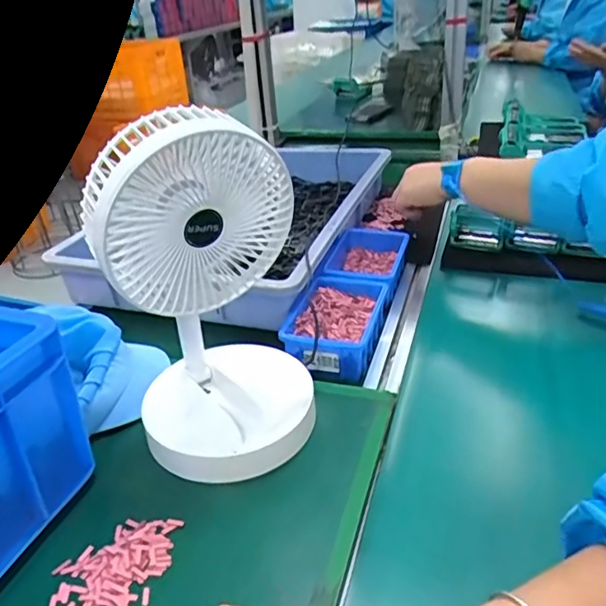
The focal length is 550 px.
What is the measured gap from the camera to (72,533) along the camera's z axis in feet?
1.42

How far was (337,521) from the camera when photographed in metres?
0.44

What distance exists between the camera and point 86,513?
45.0 centimetres

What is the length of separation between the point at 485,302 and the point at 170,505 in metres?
0.49

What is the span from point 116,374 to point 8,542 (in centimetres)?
17.6

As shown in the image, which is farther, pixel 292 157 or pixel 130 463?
pixel 292 157

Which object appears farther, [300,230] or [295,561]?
[300,230]

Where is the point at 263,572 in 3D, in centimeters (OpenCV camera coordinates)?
(-2.8, 19.2, 39.4)

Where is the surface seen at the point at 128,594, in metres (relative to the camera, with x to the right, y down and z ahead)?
(-0.120, 0.200, 0.381)

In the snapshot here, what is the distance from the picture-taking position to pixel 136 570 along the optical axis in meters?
0.40

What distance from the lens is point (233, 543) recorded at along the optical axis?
16.33 inches

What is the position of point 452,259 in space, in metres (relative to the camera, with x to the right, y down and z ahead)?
(0.227, -0.066, 0.841)

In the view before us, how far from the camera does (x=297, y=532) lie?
16.75 inches

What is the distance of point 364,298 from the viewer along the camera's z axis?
0.68 metres

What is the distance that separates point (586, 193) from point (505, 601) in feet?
1.44

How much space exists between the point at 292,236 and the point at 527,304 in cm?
35.2

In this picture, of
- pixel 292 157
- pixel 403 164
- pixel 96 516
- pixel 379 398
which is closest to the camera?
pixel 96 516

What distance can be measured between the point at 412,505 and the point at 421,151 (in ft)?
2.48

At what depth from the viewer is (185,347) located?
547mm

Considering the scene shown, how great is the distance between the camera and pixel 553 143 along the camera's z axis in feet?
3.69

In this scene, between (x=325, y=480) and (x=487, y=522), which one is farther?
(x=487, y=522)

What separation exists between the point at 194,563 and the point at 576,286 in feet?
1.98

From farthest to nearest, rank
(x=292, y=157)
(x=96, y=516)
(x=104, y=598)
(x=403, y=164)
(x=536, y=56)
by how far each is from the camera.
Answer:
(x=536, y=56) → (x=403, y=164) → (x=292, y=157) → (x=96, y=516) → (x=104, y=598)
